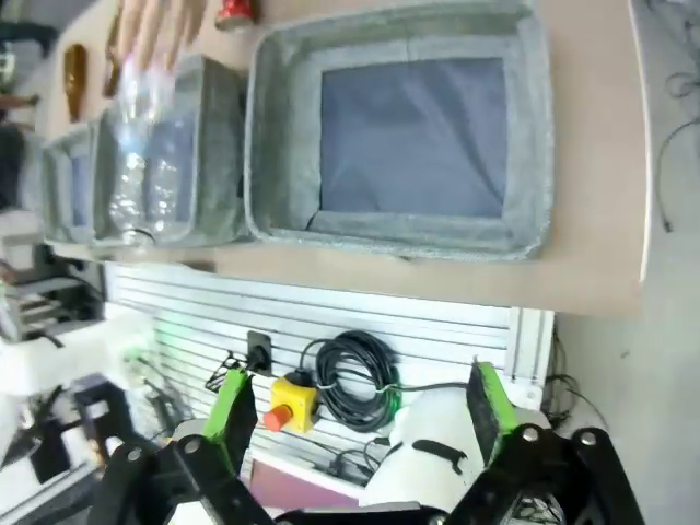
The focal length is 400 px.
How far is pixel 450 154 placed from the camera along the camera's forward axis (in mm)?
369

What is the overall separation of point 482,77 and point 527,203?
130mm

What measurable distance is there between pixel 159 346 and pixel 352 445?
536mm

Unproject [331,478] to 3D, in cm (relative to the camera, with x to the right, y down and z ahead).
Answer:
(-3.2, 36.4, 63.0)

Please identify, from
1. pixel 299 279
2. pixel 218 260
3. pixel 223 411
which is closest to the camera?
pixel 223 411

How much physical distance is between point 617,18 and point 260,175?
40.5cm

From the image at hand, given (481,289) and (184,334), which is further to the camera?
(184,334)

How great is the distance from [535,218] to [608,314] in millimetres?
122

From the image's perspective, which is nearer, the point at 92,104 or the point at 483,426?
the point at 483,426

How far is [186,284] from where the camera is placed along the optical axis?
78.8 centimetres

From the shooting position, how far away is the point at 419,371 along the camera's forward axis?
56.6 centimetres

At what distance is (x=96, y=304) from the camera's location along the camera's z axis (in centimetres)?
223.5

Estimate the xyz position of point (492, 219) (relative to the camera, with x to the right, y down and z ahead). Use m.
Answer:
(0.135, -0.048, 0.358)

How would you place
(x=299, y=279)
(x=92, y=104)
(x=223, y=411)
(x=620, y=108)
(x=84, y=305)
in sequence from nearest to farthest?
(x=223, y=411) → (x=620, y=108) → (x=299, y=279) → (x=92, y=104) → (x=84, y=305)

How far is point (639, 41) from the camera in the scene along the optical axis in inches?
10.45

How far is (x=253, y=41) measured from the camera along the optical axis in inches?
18.04

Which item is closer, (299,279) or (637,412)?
(299,279)

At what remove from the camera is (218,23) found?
429 millimetres

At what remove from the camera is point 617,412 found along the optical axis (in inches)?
40.59

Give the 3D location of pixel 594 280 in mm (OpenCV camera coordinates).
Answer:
(230, 10, 326)

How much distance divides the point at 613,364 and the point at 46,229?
1591mm

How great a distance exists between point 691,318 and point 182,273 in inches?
55.63

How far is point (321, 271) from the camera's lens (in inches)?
18.22
